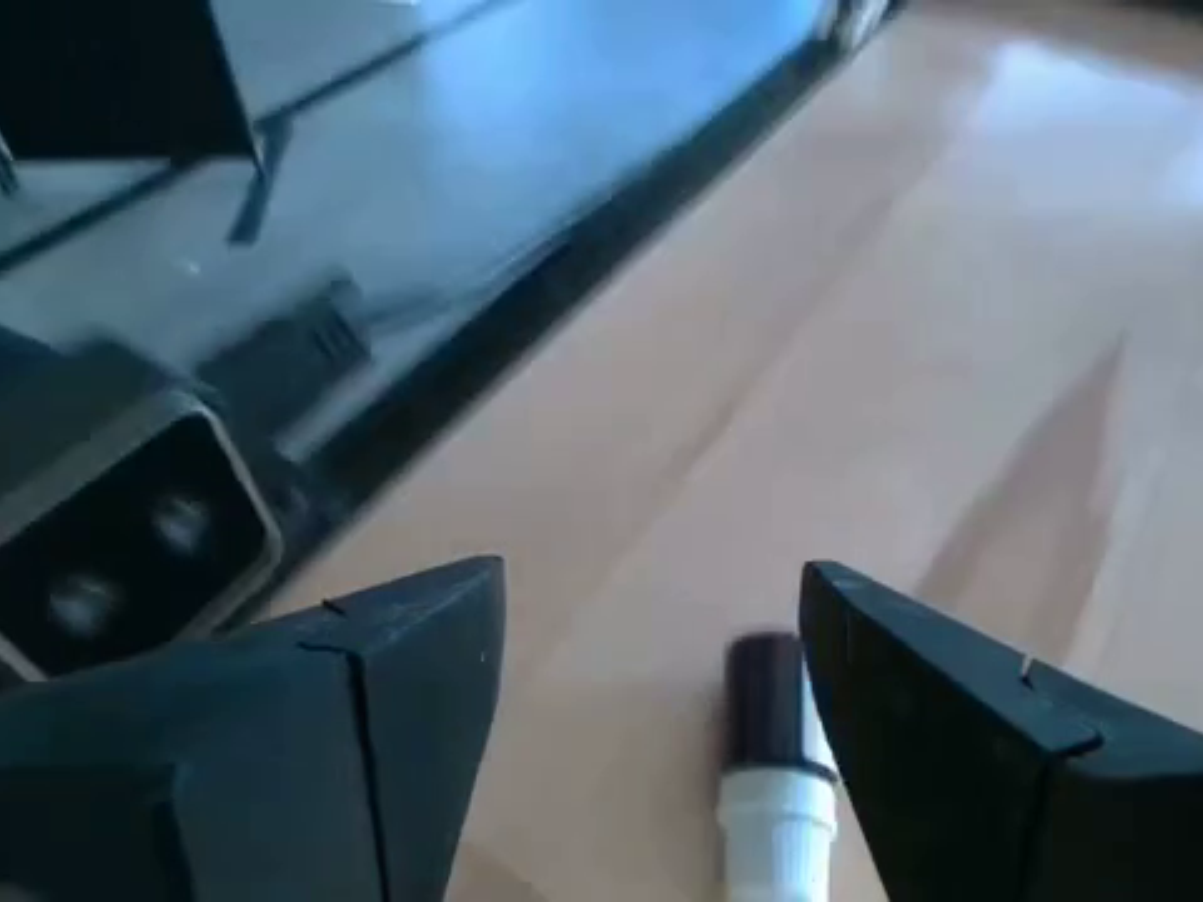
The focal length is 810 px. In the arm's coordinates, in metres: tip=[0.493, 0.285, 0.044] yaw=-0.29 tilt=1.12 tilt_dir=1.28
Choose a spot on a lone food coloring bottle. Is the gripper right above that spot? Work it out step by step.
Lone food coloring bottle: pixel (773, 755)
Going straight down, the gripper lands at: (646, 730)
Offset right in the picture ≈ 0.019 m
Offset up in the picture ≈ -0.008 m
Picture right, in the arm's axes = (cos(yaw), sin(yaw)) = (cos(-0.29), sin(-0.29)) = (0.958, -0.286)
Picture up, in the arm's axes = (-sin(yaw), cos(yaw)) = (0.286, 0.958)
Move = offset right × picture right + offset up × picture up = 0.019 × (0.958, -0.286) + (-0.008) × (0.286, 0.958) = (0.016, -0.013) m
New position = tip + move = (0.493, 0.285) + (0.016, -0.013) = (0.509, 0.272) m
Length of the move = √(0.016² + (-0.013)²) = 0.021 m
Lined up (within 0.02 m)? 0.021 ≥ 0.02, so no
